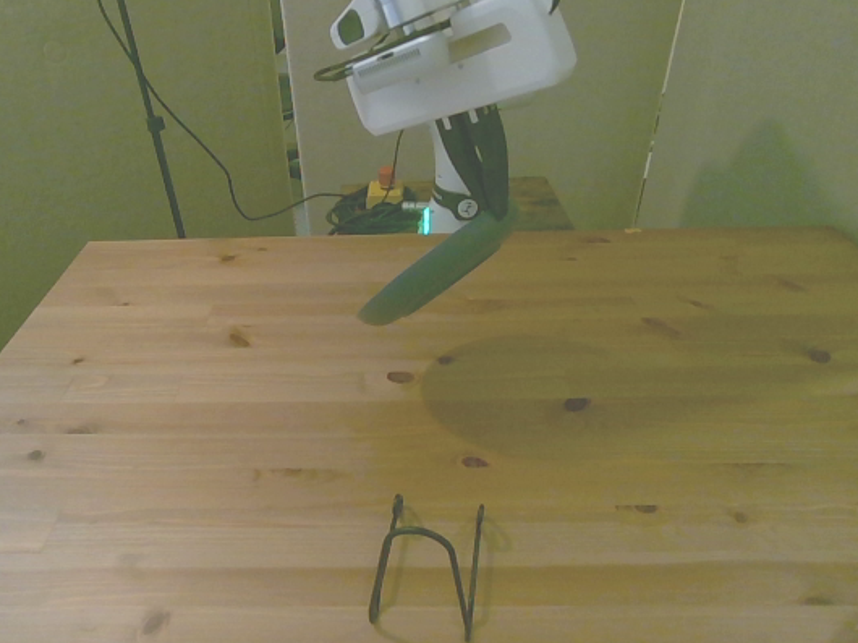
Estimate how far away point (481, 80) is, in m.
0.481
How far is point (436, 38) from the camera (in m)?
0.489
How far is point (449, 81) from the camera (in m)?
0.500
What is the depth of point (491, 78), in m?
0.475
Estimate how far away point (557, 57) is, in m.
0.441
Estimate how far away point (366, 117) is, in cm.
57.3
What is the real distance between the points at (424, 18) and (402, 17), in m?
0.019
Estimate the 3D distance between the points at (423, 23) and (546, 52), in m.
0.098
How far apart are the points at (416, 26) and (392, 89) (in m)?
0.069
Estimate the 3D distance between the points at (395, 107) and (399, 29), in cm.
7.1
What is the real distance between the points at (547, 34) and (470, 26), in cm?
6.2
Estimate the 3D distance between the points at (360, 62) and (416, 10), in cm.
9.1
